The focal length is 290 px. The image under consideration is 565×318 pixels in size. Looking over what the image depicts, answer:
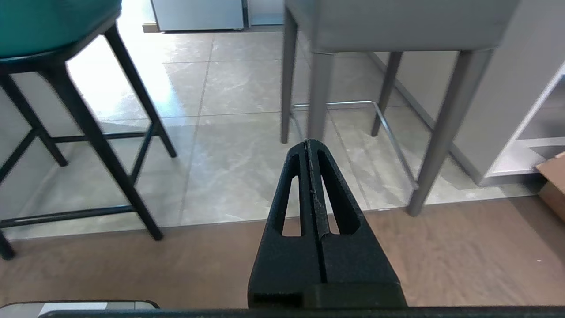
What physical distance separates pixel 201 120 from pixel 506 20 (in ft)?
3.67

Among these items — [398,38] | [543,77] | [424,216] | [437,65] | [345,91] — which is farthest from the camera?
[345,91]

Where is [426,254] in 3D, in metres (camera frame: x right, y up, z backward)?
(0.422, -0.280, -0.833)

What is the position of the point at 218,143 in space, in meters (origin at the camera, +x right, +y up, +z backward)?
(-0.271, 0.068, -1.196)

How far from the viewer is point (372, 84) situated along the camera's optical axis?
1.61 m

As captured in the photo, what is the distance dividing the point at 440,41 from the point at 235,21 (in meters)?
1.91

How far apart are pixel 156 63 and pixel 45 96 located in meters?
0.79

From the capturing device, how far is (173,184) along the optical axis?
1020mm

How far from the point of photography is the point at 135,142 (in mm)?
1190

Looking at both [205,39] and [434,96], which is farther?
[205,39]

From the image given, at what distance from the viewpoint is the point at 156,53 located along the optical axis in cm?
187.5

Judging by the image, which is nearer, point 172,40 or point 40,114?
point 40,114

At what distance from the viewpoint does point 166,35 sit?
212.2cm

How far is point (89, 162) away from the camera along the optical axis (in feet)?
3.58

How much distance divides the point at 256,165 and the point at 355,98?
2.323 ft

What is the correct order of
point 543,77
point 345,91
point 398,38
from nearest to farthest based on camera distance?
point 398,38 < point 543,77 < point 345,91

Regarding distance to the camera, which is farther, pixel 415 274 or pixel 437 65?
pixel 437 65

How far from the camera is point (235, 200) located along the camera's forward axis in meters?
0.97

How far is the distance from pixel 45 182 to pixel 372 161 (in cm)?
121.1

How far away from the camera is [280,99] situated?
1.47 meters

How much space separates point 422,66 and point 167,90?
1.26 meters

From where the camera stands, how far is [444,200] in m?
0.99

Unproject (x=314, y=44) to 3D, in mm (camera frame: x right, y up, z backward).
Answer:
(61, 220, -546)
